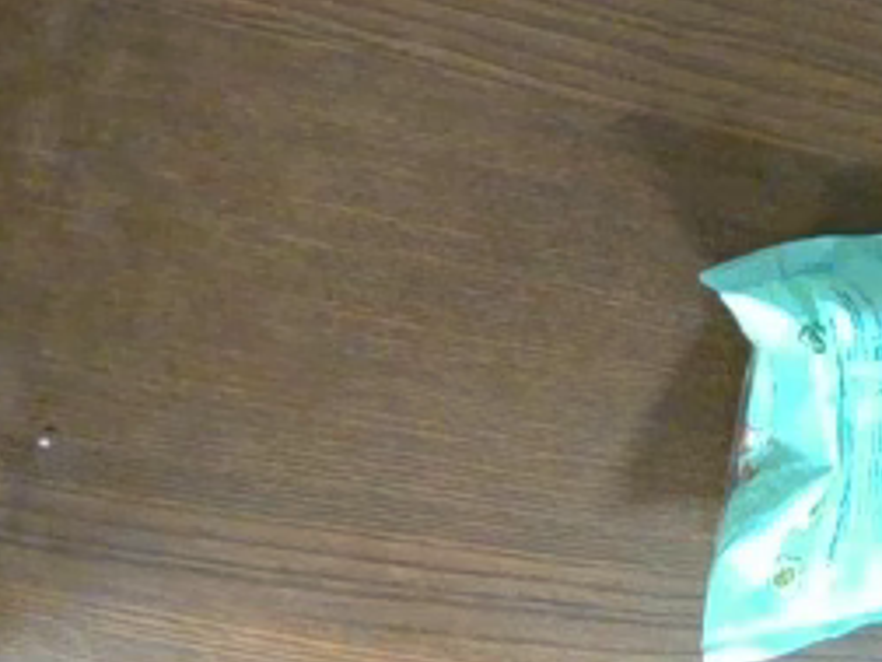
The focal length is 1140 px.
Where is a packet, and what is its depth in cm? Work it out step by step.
Pixel: (831, 299)
Edge pixels: (825, 240), (829, 636)
Apparent size = √((829 − 825)² + (636 − 240)²) = 396 px
Physical size ≈ 11.2 cm
Distance = focal length × physical size ÷ apparent size = 1140 × 11.2 ÷ 396 = 32.2 cm
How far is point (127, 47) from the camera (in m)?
0.32
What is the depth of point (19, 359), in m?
0.34
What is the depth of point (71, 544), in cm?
34.8
